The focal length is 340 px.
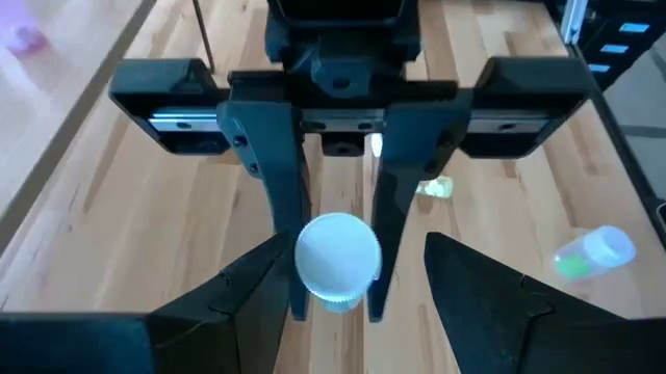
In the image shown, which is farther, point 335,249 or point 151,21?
point 151,21

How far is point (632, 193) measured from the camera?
1.233ft

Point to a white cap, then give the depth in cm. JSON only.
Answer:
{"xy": [337, 252], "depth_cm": 10.4}

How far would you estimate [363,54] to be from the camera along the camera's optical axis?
12.0 cm

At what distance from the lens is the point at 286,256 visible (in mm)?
91

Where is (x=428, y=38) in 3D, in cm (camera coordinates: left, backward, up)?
(-13.7, -49.3, 22.2)

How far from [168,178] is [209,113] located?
0.760 feet

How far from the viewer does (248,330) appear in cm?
6.2

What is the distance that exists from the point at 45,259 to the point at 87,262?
0.119 ft

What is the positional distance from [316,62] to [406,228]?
24.2 centimetres

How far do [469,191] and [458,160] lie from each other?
0.138 feet

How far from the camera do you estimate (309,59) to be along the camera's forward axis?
126mm

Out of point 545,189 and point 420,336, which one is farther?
point 545,189

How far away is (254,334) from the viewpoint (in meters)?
0.066

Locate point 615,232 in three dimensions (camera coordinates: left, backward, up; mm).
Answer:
(-234, -278, -35)

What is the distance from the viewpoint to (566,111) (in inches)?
4.96

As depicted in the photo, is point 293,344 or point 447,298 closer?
point 447,298

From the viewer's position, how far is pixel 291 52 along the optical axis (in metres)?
0.127
